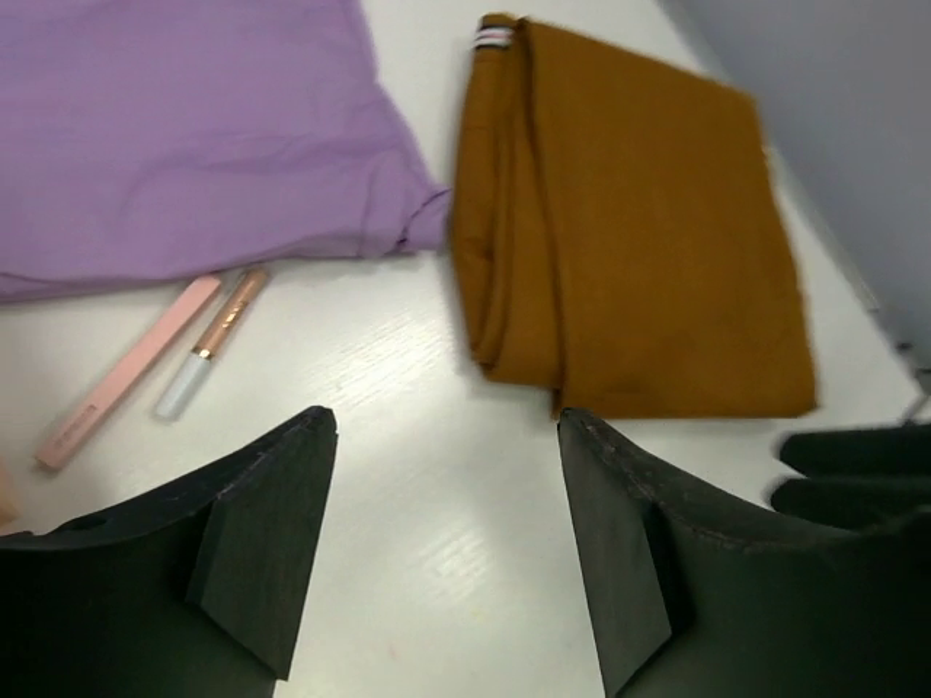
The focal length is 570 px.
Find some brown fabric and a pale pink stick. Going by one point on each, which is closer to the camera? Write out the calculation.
Brown fabric: pixel (626, 269), depth ~ 39.9 cm
Pale pink stick: pixel (76, 429), depth ~ 30.2 cm
Depths: 30.2 < 39.9
Closer to the camera: pale pink stick
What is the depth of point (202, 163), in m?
0.360
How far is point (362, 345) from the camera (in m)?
0.373
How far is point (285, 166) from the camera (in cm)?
37.1
